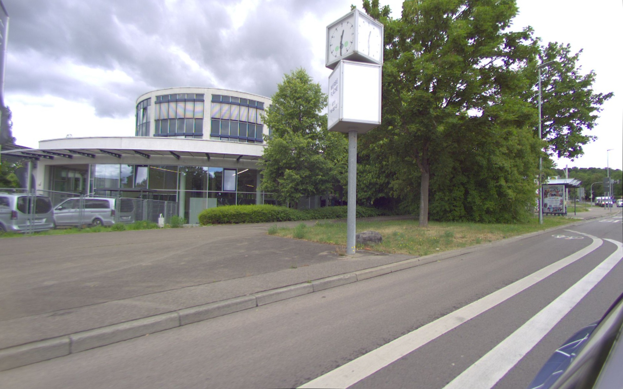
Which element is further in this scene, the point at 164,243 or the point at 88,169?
the point at 88,169

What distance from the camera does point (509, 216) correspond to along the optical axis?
15409 millimetres

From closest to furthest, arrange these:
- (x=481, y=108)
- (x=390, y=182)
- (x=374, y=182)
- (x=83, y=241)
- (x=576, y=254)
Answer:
(x=576, y=254) → (x=83, y=241) → (x=481, y=108) → (x=390, y=182) → (x=374, y=182)

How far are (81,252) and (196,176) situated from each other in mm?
39821

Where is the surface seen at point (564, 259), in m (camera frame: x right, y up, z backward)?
(5.98, -1.54, -7.50)

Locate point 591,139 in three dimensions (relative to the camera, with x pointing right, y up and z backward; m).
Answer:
(16.78, 2.94, -19.05)

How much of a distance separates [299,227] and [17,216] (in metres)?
11.7

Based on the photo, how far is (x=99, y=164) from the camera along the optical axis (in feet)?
81.5

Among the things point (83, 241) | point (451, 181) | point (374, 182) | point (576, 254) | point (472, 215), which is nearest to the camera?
point (576, 254)

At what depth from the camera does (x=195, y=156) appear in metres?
23.6

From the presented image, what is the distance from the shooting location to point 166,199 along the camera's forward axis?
24.9 meters

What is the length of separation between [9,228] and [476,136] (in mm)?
17171

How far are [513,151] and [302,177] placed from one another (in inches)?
425

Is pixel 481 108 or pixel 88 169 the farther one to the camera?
pixel 88 169

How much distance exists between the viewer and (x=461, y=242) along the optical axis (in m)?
8.80

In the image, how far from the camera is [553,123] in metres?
21.3

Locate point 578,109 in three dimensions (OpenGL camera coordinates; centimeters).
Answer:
(1575, 457, -1871)

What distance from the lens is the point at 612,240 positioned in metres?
10.6

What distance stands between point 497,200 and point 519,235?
16.2 ft

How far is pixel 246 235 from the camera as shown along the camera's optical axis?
35.3 feet

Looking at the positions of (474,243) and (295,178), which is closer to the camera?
(474,243)

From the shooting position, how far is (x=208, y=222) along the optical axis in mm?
15149

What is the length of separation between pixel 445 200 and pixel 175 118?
92.4ft
